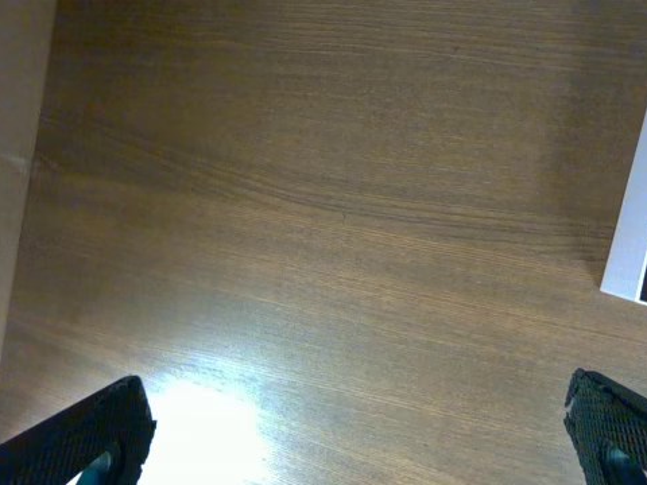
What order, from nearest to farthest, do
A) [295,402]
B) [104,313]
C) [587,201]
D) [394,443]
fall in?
[587,201]
[394,443]
[295,402]
[104,313]

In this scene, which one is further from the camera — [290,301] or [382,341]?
[290,301]

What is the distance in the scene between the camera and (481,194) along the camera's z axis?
40.6 centimetres

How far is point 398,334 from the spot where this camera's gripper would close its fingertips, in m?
0.347

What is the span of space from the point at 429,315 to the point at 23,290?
0.534m

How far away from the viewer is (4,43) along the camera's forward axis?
56.7 centimetres

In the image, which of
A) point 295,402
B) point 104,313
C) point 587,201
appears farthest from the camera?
point 104,313

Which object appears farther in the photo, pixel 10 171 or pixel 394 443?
pixel 10 171

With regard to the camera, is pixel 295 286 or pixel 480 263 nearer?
pixel 480 263

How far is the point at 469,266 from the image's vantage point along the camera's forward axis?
407mm

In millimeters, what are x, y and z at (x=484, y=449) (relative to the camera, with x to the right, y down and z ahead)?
(152, 196, 398)

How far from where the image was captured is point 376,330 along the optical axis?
43.9 cm

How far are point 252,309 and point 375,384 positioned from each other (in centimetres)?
15.6

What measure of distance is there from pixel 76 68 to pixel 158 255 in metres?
0.276

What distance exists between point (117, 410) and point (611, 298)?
403mm

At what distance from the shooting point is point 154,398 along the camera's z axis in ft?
1.753

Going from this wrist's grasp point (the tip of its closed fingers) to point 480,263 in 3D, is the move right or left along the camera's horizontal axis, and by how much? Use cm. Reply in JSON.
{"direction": "right", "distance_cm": 14.1}

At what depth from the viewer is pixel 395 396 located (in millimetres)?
430

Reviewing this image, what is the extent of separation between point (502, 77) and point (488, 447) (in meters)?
0.352

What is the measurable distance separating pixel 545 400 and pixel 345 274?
22.3 cm

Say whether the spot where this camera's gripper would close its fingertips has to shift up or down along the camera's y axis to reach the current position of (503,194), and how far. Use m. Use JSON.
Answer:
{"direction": "up", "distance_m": 0.079}

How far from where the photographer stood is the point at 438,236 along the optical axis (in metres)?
0.419

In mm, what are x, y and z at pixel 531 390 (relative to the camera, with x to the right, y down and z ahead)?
(192, 136, 384)

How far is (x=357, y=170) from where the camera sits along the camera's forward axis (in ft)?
1.481

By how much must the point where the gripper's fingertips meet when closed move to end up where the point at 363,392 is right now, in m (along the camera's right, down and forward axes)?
(0.033, 0.119, 0.348)

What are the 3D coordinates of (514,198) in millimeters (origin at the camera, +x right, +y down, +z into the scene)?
(179, -41, 395)

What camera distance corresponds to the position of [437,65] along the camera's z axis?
42.5 centimetres
